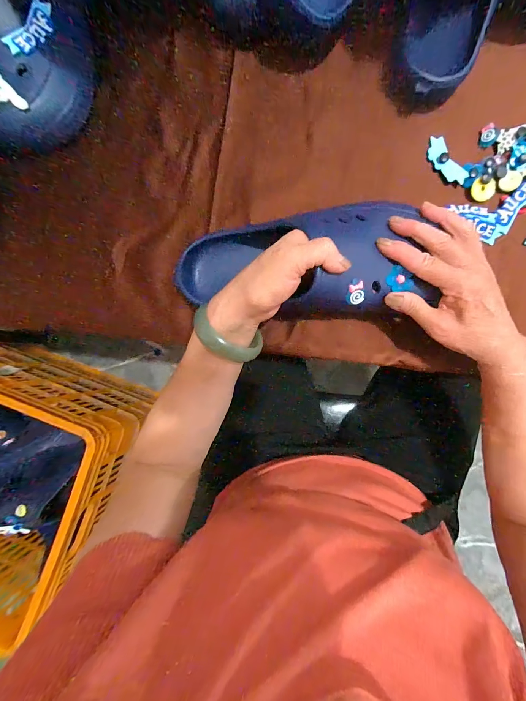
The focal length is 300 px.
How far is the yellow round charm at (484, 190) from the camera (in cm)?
32.6
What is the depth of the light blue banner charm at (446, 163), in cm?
33.4
